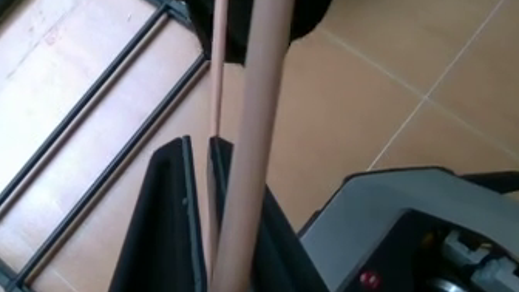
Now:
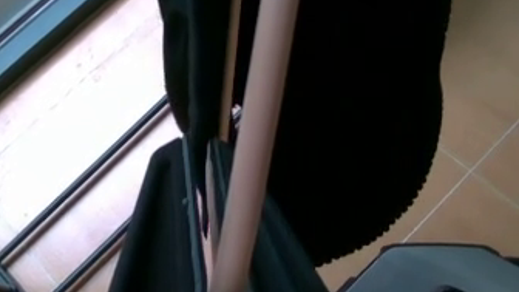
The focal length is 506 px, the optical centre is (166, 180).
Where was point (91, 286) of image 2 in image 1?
[69, 249]
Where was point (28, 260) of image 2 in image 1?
[2, 230]
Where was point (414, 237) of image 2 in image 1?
[375, 165]
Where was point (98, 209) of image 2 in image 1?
[66, 173]
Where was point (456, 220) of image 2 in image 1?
[414, 146]
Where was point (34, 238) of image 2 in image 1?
[6, 209]
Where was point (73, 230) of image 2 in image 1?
[44, 197]
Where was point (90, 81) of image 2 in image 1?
[44, 45]
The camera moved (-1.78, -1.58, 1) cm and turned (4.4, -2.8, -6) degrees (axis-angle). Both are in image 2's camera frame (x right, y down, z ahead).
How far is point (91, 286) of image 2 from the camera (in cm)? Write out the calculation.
Same point in image 1: (69, 249)
Lens distortion: small
Corrected for the turn = (69, 249) rotated by (-4.4, 2.8, 6) degrees = (85, 279)
Disparity in y = 279 - 286 = -7 px, too small to triangulate
Estimated depth ~ 110.4 cm
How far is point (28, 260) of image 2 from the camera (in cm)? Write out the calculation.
Same point in image 1: (2, 230)
Lens distortion: small
Corrected for the turn = (2, 230) rotated by (-4.4, 2.8, 6) degrees = (21, 252)
Disparity in y = 252 - 260 = -8 px, too small to triangulate
Estimated depth ~ 113.8 cm
